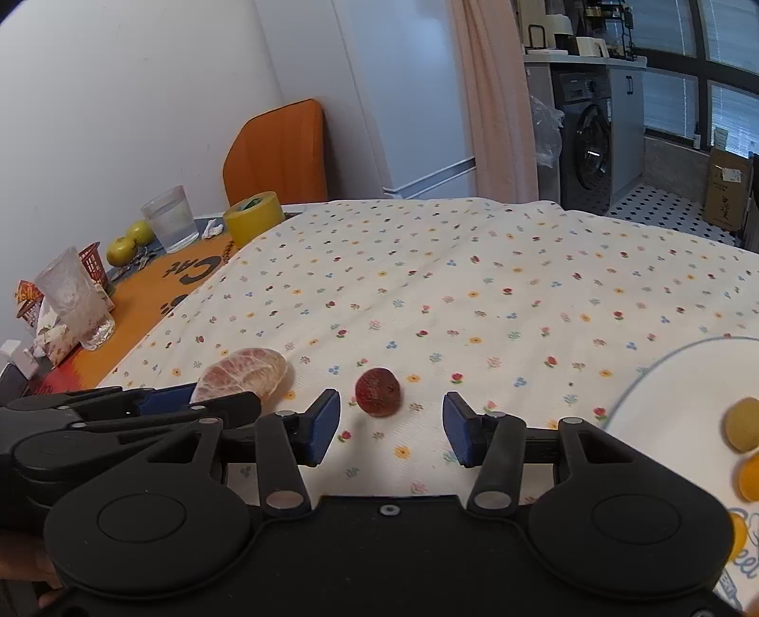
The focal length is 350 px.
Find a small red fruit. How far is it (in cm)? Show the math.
Position in the image: (378, 392)
Opposite edges: (378, 368), (378, 417)
Size in pixels = 417 - 368 = 49 px
True size ≈ 2.8 cm
Distance from the camera = focal length * true size / size in pixels = 350 * 2.8 / 49 = 20.0 cm
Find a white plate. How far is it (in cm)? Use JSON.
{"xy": [674, 408], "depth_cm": 12.2}
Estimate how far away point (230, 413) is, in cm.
17.4
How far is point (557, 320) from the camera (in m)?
0.22
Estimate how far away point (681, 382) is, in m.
0.12
